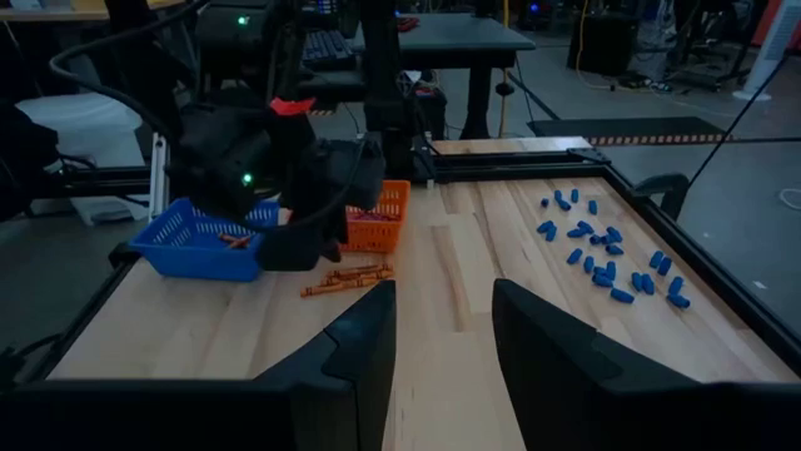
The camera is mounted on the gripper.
The distance separating the orange basket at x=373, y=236 from the fingertips is 42 centimetres.
